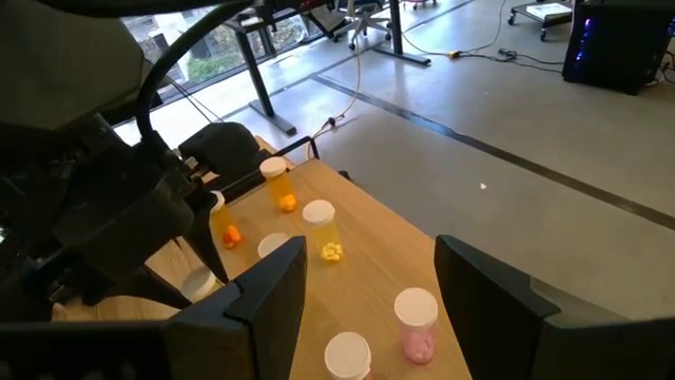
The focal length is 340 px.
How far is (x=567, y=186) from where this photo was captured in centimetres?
164.4

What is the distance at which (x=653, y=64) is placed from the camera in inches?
78.43

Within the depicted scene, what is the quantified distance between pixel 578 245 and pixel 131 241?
5.370ft

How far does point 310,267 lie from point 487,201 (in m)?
1.535

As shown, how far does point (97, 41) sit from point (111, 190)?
2.80 inches

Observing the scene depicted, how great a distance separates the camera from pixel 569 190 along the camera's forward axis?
162.0 centimetres

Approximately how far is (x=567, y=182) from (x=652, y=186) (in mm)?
337

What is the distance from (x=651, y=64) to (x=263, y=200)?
8.461 ft

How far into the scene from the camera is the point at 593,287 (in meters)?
1.249

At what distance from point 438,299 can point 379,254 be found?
68mm

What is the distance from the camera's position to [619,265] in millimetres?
1294

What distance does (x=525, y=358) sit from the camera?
0.063 meters

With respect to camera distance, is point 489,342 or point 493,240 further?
point 493,240

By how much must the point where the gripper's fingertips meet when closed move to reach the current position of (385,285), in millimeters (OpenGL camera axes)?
(25, -63, -184)

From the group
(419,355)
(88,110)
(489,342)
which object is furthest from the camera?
(419,355)

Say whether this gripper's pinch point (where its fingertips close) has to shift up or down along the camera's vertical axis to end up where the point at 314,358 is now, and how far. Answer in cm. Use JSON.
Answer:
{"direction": "down", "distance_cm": 10.9}

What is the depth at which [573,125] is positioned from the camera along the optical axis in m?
1.990

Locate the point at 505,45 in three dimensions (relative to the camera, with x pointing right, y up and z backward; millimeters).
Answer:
(1405, 1256, -2950)

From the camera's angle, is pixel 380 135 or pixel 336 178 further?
pixel 380 135

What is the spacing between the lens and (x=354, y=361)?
191mm

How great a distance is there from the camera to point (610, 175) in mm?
1646

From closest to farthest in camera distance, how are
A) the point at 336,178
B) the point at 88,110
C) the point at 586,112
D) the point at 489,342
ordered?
the point at 489,342
the point at 88,110
the point at 336,178
the point at 586,112

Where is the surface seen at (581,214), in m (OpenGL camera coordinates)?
(1.053, -0.109, -1.502)

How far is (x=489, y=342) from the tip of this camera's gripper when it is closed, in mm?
43

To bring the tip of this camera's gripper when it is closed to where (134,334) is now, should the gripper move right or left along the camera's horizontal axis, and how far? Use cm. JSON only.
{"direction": "left", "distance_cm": 3.2}

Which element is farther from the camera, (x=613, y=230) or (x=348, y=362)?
(x=613, y=230)

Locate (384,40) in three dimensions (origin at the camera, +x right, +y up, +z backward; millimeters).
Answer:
(416, 1547, -3523)
